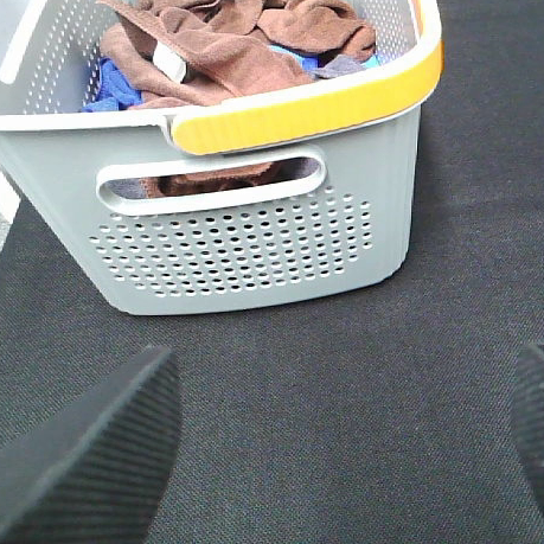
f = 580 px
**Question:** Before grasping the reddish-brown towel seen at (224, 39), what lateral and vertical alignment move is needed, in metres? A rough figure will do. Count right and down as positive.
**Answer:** [-0.08, -0.05]

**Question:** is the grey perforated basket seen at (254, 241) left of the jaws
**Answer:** Yes.

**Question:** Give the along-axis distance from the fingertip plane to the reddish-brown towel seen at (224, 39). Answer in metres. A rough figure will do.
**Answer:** 0.36

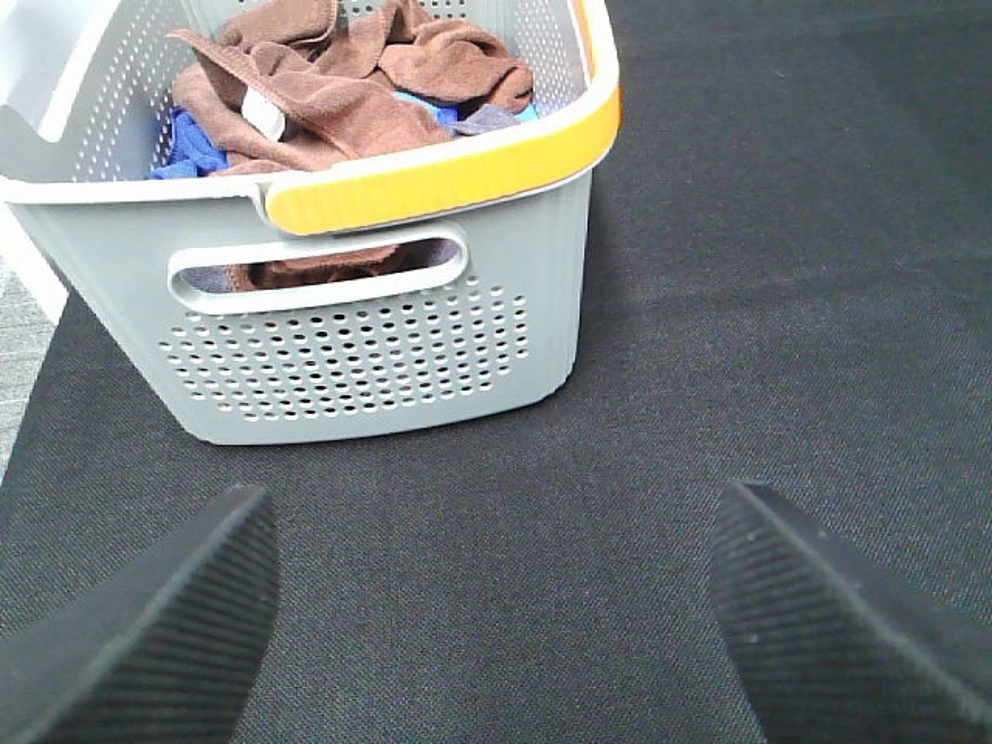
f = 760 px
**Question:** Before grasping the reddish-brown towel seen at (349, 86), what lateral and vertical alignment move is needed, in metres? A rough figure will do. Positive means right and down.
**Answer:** [-0.08, -0.05]

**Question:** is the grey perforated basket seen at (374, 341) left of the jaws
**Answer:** Yes.

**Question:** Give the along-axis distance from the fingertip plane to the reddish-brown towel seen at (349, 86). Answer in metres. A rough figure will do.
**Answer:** 0.36

